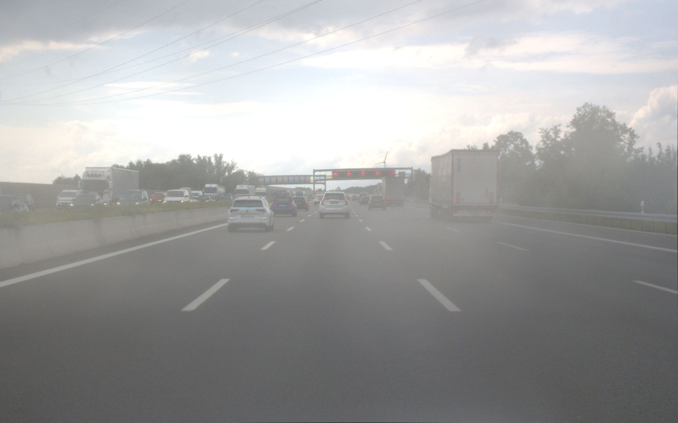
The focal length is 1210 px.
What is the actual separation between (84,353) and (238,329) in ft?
7.60

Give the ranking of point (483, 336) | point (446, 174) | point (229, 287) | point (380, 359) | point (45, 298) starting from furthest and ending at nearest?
1. point (446, 174)
2. point (229, 287)
3. point (45, 298)
4. point (483, 336)
5. point (380, 359)

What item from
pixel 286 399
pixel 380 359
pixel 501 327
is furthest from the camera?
pixel 501 327

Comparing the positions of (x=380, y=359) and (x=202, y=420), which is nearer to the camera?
(x=202, y=420)

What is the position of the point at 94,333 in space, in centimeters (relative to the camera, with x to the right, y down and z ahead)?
(-263, 137, 1312)

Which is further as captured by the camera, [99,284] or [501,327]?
[99,284]

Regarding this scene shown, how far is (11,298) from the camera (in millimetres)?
17950

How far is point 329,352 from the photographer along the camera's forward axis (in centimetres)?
1202

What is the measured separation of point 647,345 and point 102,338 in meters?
5.74

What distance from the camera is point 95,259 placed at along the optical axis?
91.7 ft

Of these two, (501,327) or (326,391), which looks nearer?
(326,391)

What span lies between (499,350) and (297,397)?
3.24 m

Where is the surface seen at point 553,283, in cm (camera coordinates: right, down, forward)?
(376, 131, 2100)

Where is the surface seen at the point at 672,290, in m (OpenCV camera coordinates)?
(5.47, 1.35, 19.68)

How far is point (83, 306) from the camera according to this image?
54.0 feet

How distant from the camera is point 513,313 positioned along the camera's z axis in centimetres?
1579

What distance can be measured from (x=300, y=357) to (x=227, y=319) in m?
3.65

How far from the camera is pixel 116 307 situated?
649 inches

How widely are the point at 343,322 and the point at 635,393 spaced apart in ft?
18.5

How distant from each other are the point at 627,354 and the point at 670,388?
218cm

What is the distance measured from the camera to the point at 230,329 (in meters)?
13.8

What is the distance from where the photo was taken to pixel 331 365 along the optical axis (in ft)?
35.8

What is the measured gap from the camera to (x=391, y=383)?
9.78 meters
